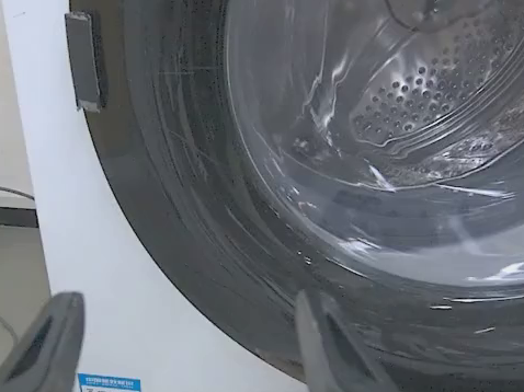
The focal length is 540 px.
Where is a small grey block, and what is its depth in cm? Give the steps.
Position in the image: (82, 60)
Edge pixels: (79, 11), (92, 111)
Size in pixels = √((92 - 79)² + (111 - 11)²) = 101 px
Real size ≈ 6.2 cm
Depth = focal length × real size / size in pixels = 540 × 6.2 / 101 = 33.1 cm
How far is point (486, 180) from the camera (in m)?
0.437
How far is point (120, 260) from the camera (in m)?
0.485
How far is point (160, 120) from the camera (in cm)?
38.1
